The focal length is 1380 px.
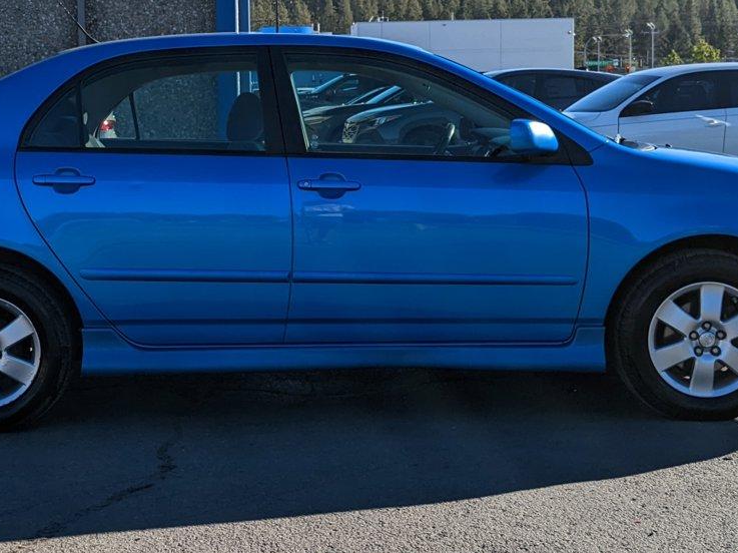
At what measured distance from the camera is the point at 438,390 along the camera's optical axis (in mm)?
6439

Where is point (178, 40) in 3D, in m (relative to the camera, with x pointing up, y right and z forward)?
(1.01, -0.81, 5.79)

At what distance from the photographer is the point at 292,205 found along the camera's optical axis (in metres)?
5.50

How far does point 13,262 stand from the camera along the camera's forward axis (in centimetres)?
554

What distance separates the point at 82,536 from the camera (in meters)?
4.35

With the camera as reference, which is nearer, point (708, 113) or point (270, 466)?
point (270, 466)

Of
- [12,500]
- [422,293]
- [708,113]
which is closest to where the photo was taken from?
[12,500]

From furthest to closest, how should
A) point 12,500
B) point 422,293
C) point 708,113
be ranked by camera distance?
point 708,113, point 422,293, point 12,500

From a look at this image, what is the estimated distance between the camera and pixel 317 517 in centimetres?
454

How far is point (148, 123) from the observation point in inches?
224

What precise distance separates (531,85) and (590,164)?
1260 centimetres

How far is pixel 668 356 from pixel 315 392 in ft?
5.35

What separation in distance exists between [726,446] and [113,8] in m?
15.0

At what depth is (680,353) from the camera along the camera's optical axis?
572 centimetres

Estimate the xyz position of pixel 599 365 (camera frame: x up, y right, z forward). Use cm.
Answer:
(-36, 94, 575)

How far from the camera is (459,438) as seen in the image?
18.2ft

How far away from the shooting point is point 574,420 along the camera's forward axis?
5829mm

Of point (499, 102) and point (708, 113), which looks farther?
point (708, 113)

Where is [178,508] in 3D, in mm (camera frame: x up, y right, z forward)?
(-777, -640, 4627)

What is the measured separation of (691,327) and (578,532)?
1570 millimetres

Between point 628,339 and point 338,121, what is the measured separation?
4.82 feet

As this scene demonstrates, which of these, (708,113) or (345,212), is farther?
(708,113)

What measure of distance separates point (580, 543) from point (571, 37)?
230ft
